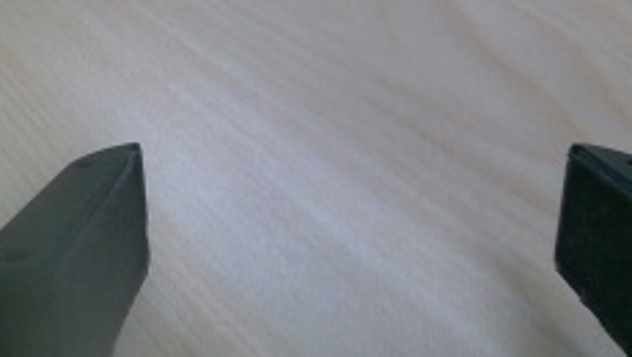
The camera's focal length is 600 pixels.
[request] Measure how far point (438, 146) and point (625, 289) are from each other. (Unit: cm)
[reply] Just about 6.1 cm.
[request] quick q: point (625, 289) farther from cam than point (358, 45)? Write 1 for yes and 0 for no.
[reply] 0
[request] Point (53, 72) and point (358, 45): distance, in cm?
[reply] Around 8.2 cm.
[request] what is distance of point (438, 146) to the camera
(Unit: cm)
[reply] 13.8 cm.
